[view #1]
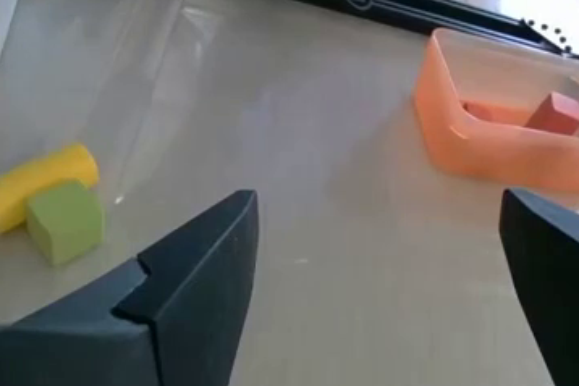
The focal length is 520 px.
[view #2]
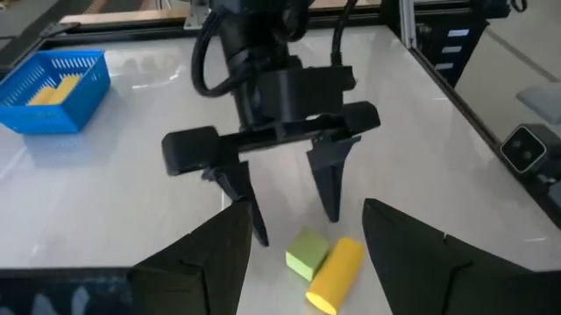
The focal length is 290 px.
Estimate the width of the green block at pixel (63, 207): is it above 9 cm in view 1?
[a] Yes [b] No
[b]
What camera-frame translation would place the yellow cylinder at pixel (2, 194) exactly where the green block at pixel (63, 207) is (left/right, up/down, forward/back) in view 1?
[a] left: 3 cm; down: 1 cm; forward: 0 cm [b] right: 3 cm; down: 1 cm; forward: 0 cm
[b]
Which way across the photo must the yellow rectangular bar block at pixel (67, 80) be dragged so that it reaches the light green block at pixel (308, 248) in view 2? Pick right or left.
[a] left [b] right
[b]
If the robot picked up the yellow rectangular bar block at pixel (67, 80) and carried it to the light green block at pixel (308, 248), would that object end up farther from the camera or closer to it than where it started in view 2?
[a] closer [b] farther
[a]
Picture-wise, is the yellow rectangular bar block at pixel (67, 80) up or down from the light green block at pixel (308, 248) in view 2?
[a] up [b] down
[a]
